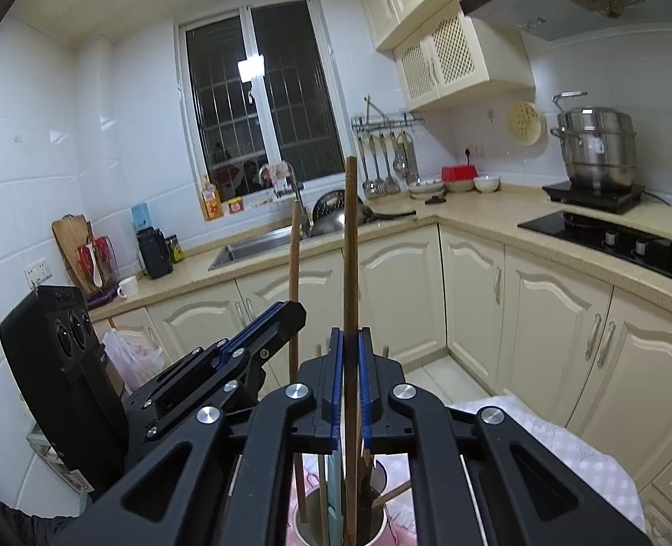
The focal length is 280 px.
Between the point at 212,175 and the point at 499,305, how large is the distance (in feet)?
5.243

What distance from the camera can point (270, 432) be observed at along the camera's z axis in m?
0.064

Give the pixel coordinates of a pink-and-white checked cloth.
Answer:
(575, 447)

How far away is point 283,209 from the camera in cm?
157.9

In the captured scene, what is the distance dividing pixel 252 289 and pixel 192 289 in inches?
9.72

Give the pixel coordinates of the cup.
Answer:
(349, 541)

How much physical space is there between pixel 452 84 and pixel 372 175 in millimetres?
722

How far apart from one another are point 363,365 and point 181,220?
1.639 m

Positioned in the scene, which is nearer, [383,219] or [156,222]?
[383,219]

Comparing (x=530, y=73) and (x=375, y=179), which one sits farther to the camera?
(x=375, y=179)

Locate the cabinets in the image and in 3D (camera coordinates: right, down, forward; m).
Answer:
[533,313], at (0.597, 0.128, 0.710)

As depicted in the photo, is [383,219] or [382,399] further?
[383,219]

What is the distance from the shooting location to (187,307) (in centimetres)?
103.6

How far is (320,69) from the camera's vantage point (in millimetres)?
1415

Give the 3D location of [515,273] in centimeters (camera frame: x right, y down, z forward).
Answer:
(55.6, 0.6, 76.3)

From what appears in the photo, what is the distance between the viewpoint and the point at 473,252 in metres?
0.960

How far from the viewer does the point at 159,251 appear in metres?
1.168

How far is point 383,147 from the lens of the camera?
156.2 cm

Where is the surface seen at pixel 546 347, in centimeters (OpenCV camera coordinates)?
(63.4, 23.3, 67.1)

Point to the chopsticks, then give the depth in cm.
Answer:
(351, 257), 13.3 cm

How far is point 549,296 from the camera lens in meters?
0.630
